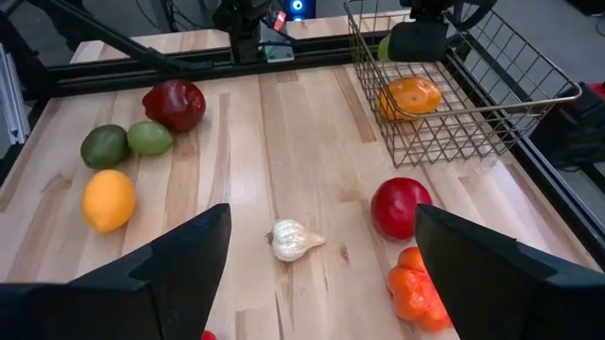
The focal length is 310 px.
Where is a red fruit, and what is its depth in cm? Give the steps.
Location: (402, 193)
Edge pixels: (382, 234), (413, 179)
Span in pixels = sqrt((413 - 382)^2 + (234 - 179)^2) = 63 px
Actual span ≈ 7.0 cm
Distance = focal length * actual span / span in pixels = 310 * 7.0 / 63 = 34.4 cm
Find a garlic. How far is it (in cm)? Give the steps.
Location: (293, 240)
Edge pixels: (283, 260), (303, 227)
Span in pixels = sqrt((303 - 283)^2 + (260 - 227)^2) = 39 px
Actual span ≈ 4.1 cm
Distance = focal length * actual span / span in pixels = 310 * 4.1 / 39 = 32.6 cm
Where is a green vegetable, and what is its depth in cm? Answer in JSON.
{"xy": [104, 147], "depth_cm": 40.7}
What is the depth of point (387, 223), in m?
0.337
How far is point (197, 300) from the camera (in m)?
0.079
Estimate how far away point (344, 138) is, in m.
0.463
